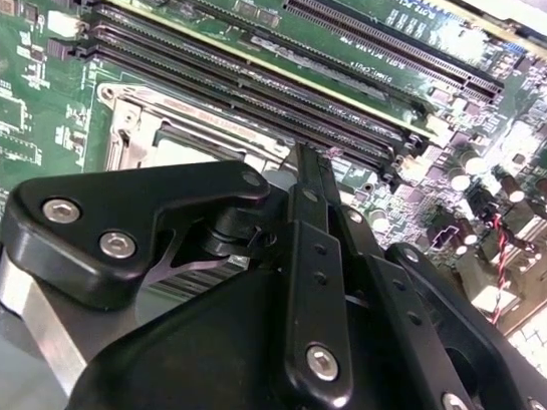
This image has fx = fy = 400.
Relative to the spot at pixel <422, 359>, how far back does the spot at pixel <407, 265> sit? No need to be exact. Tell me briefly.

Around 40 mm, I think.

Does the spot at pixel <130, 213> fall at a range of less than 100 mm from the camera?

yes

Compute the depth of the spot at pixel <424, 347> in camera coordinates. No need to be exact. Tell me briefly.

It's 76 mm away.

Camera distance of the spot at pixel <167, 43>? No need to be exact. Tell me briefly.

I'd say 158 mm.

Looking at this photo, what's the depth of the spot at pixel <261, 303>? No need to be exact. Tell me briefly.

It's roughly 79 mm from the lens.

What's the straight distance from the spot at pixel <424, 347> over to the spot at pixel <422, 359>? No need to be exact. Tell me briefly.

Estimated: 4 mm.

